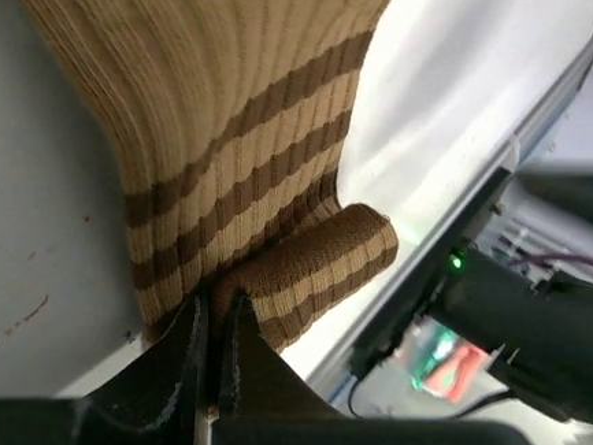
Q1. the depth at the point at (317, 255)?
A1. Roughly 154 mm.

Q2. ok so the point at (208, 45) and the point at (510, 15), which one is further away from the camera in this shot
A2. The point at (510, 15).

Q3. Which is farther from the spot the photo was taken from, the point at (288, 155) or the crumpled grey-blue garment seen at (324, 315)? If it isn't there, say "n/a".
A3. n/a

